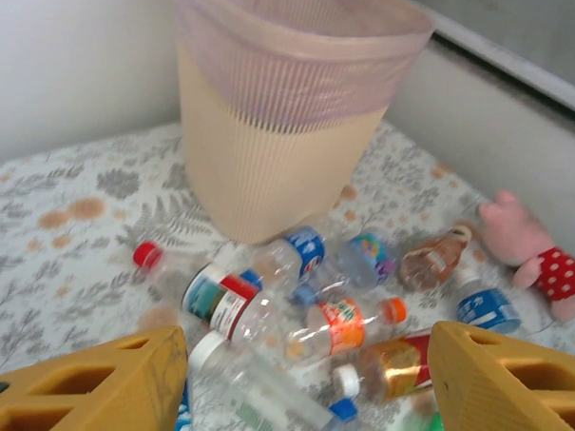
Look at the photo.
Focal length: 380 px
[request] If the gripper moves 4.6 inches in the direction it points, is it still short of the blue bottle cap seen at <305, 295>, or not? Answer in JSON.
[reply] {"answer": true}
